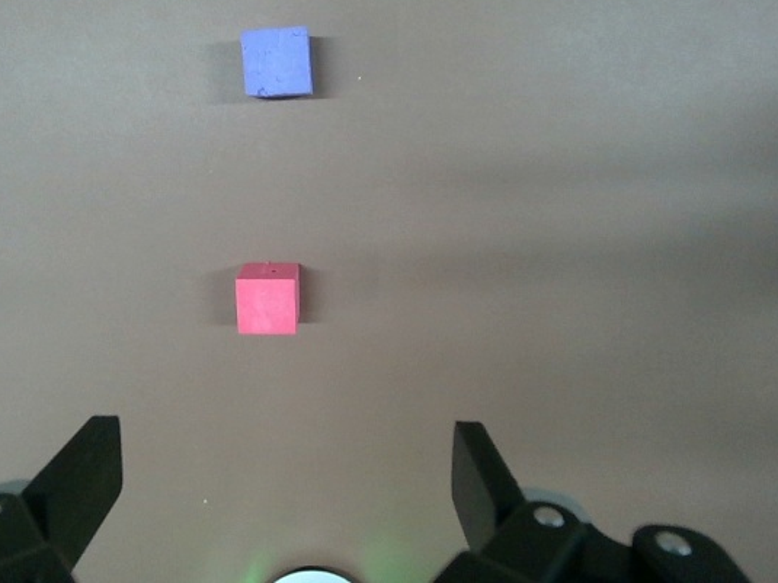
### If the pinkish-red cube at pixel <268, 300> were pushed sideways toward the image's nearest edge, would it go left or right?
left

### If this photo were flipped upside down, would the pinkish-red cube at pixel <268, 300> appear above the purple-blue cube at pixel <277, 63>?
yes

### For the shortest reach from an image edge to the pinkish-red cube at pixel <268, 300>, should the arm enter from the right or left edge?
left

